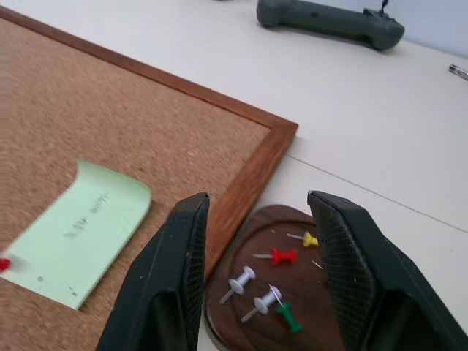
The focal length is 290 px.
Which side of the green note, left or right from the camera's view, is nearer to the green pushpin at pixel column 283, row 310 for a hand to reach in?
Right.
For the shortest reach from an image edge to the green note, should the arm enter from the left or right edge?
Left.
Reading the image line by line, starting at the top like a page of text, which of the green pushpin at pixel column 283, row 310 or the red pushpin at pixel column 276, row 256 comes earlier?
The red pushpin.
